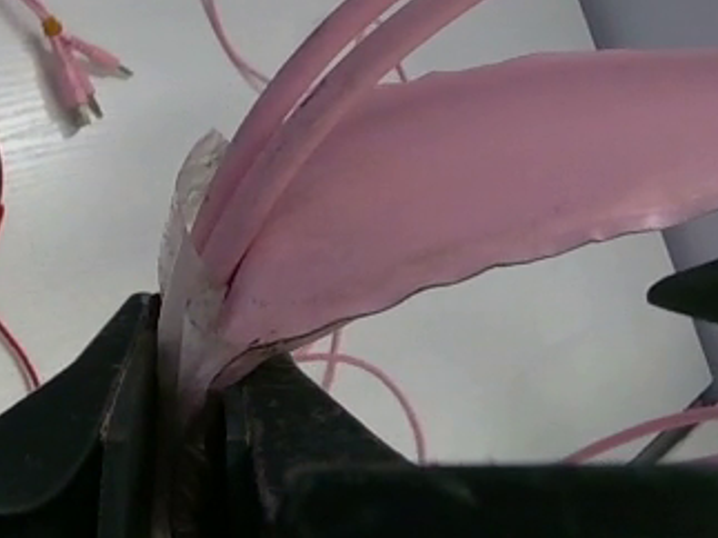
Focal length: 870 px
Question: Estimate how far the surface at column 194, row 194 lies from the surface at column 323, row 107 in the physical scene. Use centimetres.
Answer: Roughly 2.5 cm.

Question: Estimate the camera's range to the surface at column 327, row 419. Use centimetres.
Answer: The depth is 9.1 cm.

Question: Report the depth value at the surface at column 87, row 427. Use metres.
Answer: Estimated at 0.086 m.

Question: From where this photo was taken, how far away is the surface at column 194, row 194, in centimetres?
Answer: Looks like 12.9 cm.

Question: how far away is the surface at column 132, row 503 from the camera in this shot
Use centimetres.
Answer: It's about 9.1 cm away.

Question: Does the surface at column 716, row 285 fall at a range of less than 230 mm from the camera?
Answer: no

